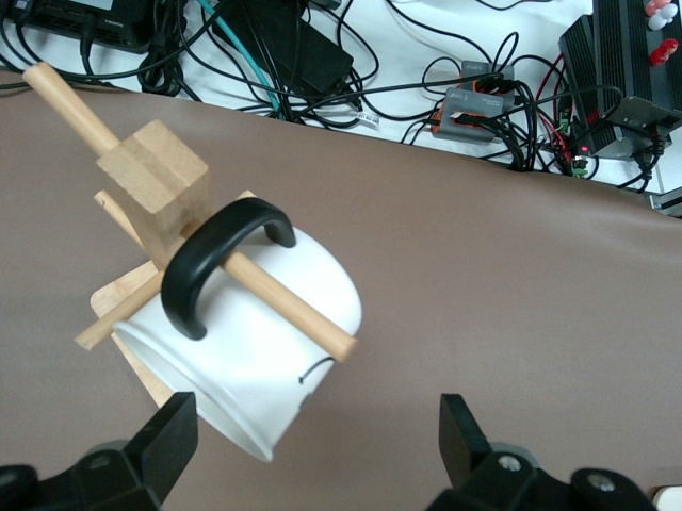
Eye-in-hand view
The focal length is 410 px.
### Compared with point column 308, row 414, is point column 212, row 35 farther from the camera?
yes

### Report the depth value at point column 590, row 141. Measure in cm. Digits only.
67.4

### Is point column 380, row 484 located more distant from the camera compared to point column 455, row 215?
no

